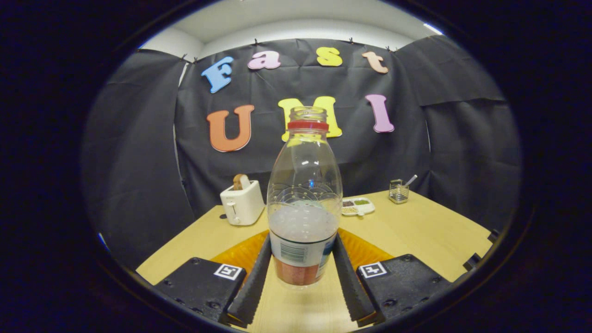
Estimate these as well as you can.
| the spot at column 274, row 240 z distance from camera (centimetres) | 10.5 |
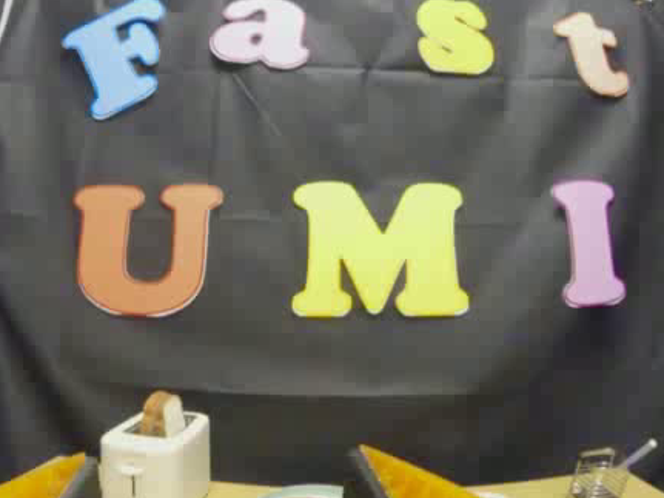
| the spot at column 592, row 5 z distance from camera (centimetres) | 104.8 |
